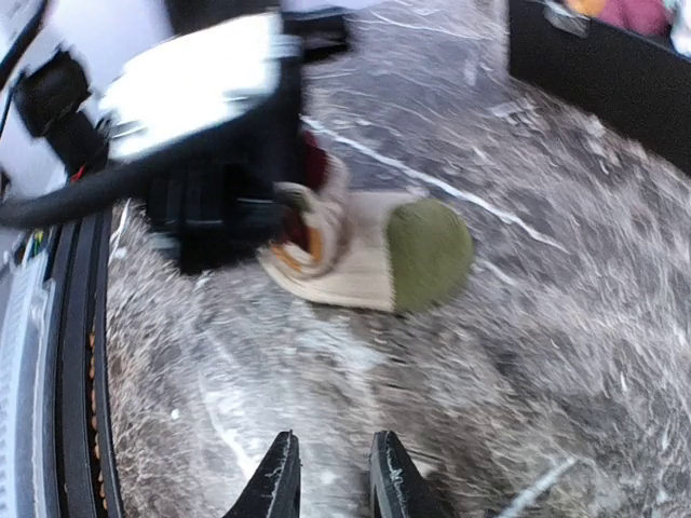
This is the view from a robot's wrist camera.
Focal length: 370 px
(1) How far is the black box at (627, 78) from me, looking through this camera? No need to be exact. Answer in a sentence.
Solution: The depth is 17 cm.
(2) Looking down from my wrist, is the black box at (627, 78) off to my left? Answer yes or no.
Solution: no
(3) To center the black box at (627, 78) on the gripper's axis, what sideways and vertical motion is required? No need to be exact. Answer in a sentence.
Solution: Go 19 cm to the right and 12 cm up.
